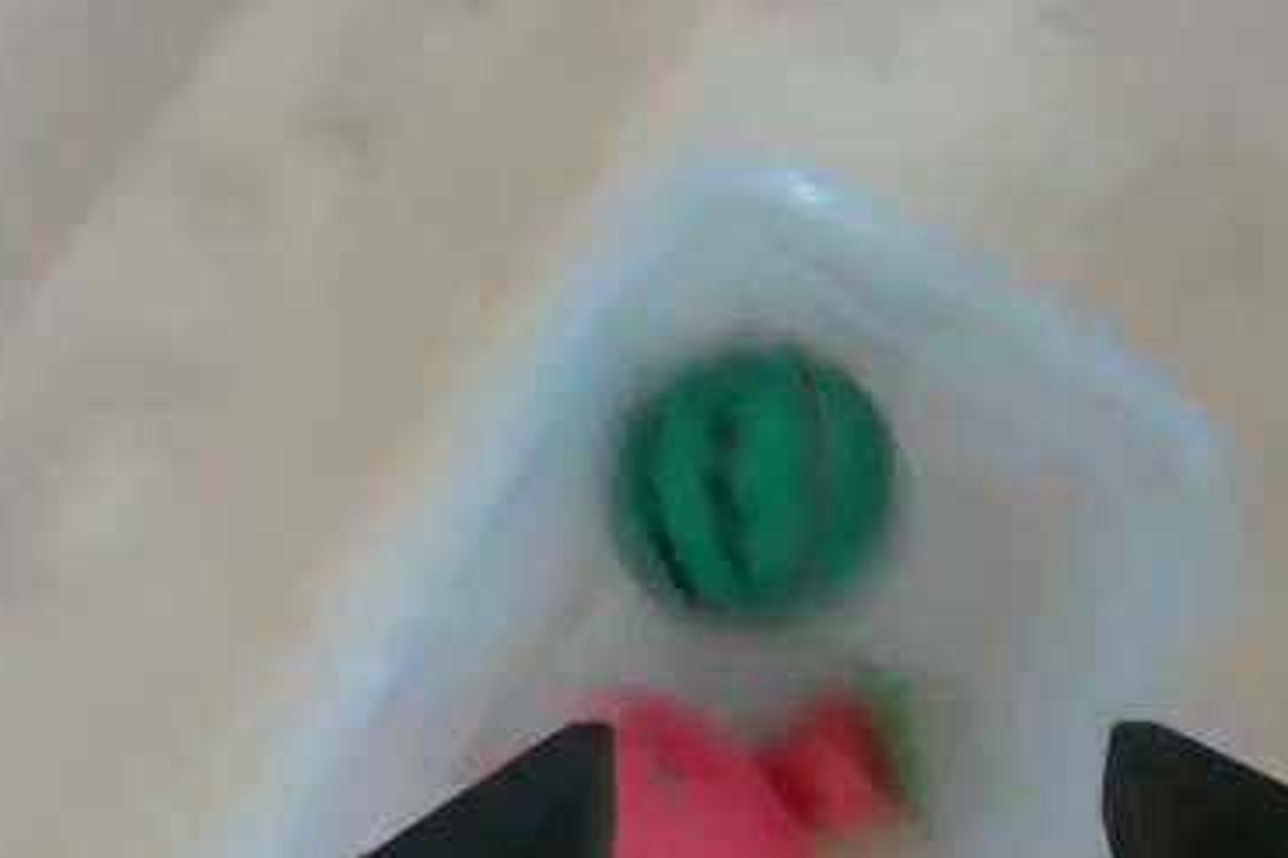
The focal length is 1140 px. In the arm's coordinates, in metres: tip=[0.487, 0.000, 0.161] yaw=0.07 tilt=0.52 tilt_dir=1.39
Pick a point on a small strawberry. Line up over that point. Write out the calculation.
Small strawberry: at (841, 758)
Where the gripper would land: (739, 771)
Error right in the picture ≈ 0.022 m
Error up in the picture ≈ 0.002 m
Picture right, in the arm's axes = (cos(yaw), sin(yaw)) = (cos(0.07), sin(0.07)) = (0.998, 0.070)
Picture up, in the arm's axes = (-sin(yaw), cos(yaw)) = (-0.070, 0.998)
Move = error right * picture right + error up * picture up = 0.022 * (0.998, 0.070) + 0.002 * (-0.070, 0.998) = (0.022, 0.004) m
Target = tip + move = (0.487, 0.000) + (0.022, 0.004) = (0.509, 0.004) m
Distance to move = sqrt(0.022^2 + 0.004^2) = 0.022 m
Lined up before moving (within 0.02 m)? 0.022 >= 0.02, so no
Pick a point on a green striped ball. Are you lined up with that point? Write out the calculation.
Green striped ball: at (757, 481)
Where the gripper would land: (739, 771)
Error right in the picture ≈ 0.001 m
Error up in the picture ≈ 0.054 m
Picture right, in the arm's axes = (cos(yaw), sin(yaw)) = (cos(0.07), sin(0.07)) = (0.998, 0.070)
Picture up, in the arm's axes = (-sin(yaw), cos(yaw)) = (-0.070, 0.998)
Move = error right * picture right + error up * picture up = 0.001 * (0.998, 0.070) + 0.054 * (-0.070, 0.998) = (-0.003, 0.054) m
Target = tip + move = (0.487, 0.000) + (-0.003, 0.054) = (0.484, 0.054) m
Distance to move = sqrt((-0.003)^2 + 0.054^2) = 0.054 m
Lined up (within 0.02 m)? 0.054 >= 0.02, so no
